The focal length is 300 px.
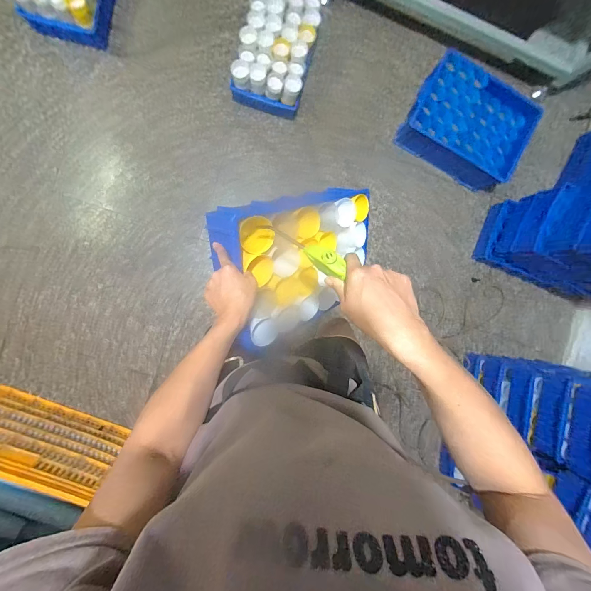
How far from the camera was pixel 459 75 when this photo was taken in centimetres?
118.6

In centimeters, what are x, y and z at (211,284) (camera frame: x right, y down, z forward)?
(-13.5, -1.9, 47.8)

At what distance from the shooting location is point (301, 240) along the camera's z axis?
1.989 feet

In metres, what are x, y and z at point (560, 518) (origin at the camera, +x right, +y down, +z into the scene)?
(0.235, 0.196, 0.288)

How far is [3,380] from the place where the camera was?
112.4 centimetres

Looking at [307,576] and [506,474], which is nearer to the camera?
[307,576]

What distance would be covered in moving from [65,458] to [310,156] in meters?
1.413

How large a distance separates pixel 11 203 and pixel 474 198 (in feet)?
6.307

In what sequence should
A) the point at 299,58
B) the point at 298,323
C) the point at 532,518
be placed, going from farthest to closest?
the point at 299,58 > the point at 298,323 > the point at 532,518

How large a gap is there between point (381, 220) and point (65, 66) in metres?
1.473

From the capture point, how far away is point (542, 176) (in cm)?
140.0

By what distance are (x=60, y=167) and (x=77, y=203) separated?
0.163 metres

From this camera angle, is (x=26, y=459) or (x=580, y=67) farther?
(x=580, y=67)

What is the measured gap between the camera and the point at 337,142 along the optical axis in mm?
1274

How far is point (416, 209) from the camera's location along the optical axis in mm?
1331

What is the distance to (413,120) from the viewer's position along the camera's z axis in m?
1.189

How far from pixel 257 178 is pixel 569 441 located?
142.3 centimetres

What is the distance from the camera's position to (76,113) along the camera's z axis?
3.864 feet

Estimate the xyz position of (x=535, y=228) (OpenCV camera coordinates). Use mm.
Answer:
(892, -256, 1150)

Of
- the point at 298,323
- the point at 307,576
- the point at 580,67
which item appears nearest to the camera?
the point at 307,576

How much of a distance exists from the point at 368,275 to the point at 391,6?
1.611 meters

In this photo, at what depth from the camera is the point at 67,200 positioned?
1.148m

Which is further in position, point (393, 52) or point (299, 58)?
point (393, 52)
